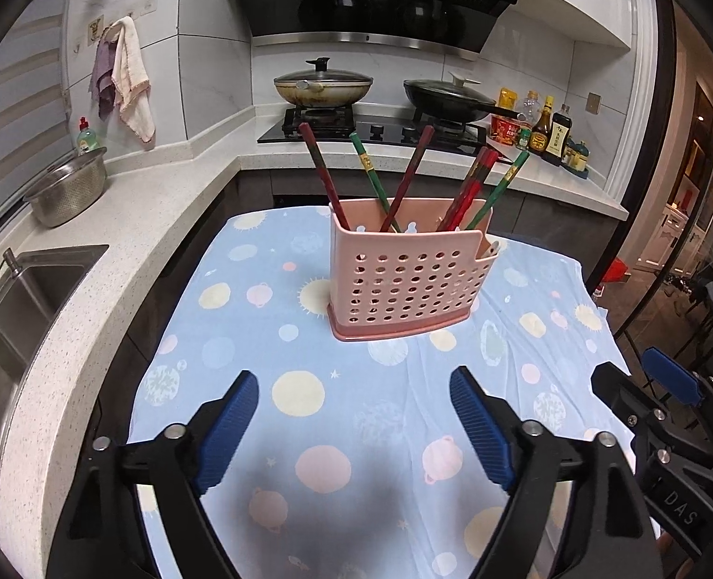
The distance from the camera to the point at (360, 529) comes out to 18.2cm.
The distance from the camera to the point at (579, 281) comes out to 45.1cm.
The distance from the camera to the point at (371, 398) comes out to 27.8cm.
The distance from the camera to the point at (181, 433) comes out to 6.4cm.
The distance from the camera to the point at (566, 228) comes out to 77.9cm.
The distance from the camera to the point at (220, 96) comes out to 70.4cm.
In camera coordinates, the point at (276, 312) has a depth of 34.9cm.
